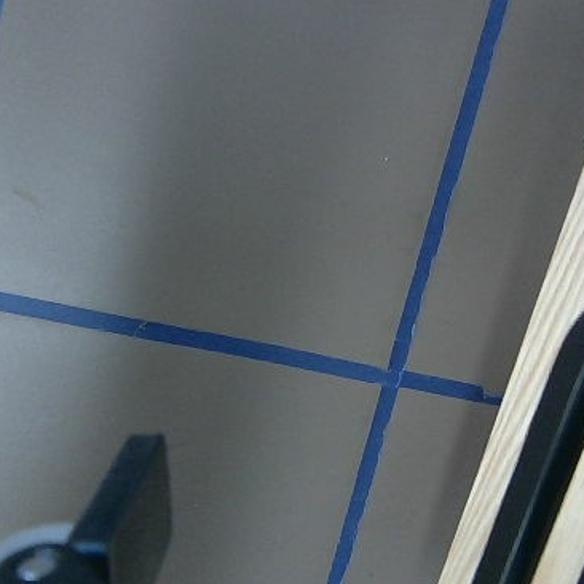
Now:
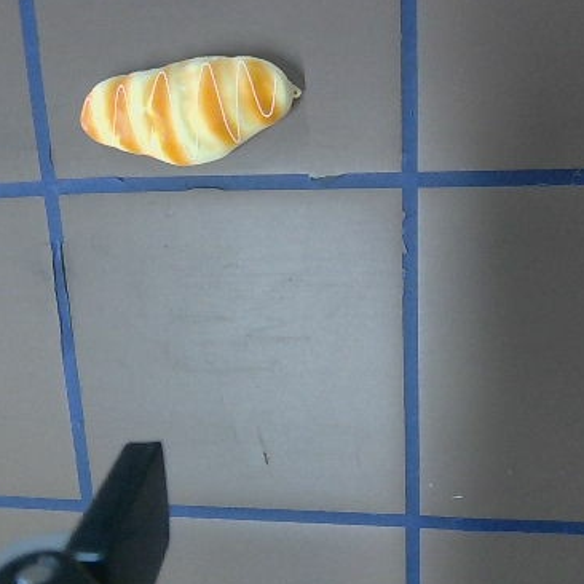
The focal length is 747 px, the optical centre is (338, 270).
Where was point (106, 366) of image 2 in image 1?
out of view
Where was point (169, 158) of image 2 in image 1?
out of view
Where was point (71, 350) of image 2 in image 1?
out of view
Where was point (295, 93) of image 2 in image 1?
out of view
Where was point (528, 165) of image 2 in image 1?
[88, 304]
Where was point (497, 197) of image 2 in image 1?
[44, 332]
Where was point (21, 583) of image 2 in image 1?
on the gripper
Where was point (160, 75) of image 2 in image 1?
out of view
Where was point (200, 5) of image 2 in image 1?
out of view
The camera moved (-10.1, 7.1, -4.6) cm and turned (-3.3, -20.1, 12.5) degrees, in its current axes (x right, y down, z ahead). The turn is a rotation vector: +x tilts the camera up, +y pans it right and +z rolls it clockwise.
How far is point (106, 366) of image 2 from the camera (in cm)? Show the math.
Same point in image 1: out of view, so can't triangulate
Depth: about 52.9 cm
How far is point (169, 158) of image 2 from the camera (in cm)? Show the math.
Same point in image 1: out of view, so can't triangulate
Depth: about 45.8 cm
